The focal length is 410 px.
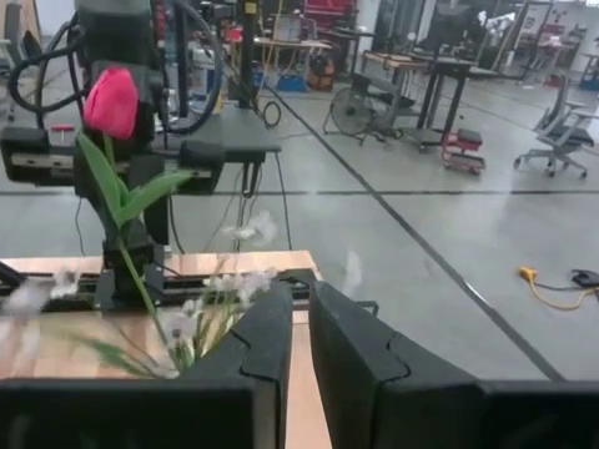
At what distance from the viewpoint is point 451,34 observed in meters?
4.356

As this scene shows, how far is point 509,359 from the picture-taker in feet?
6.592

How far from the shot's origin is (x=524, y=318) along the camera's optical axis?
2300 mm

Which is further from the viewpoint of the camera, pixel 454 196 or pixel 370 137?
pixel 370 137

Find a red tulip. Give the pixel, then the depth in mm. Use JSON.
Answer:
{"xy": [114, 101], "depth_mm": 276}

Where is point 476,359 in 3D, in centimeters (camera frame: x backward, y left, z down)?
(-197.7, -82.3, 63.7)

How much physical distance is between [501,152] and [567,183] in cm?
80.7

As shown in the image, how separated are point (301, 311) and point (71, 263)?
49.9cm

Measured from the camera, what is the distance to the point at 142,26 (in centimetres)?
33.3

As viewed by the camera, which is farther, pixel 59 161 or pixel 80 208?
pixel 80 208

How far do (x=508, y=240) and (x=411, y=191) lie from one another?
0.873 m

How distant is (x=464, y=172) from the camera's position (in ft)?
13.692

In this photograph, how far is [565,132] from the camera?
14.303 feet

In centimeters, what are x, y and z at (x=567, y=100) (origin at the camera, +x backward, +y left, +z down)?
(-452.7, -280.5, -130.9)

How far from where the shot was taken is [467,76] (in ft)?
14.266

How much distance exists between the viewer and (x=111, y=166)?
31.6 centimetres

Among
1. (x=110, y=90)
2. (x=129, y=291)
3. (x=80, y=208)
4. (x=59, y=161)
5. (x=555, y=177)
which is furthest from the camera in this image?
(x=555, y=177)

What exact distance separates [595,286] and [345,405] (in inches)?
124.16
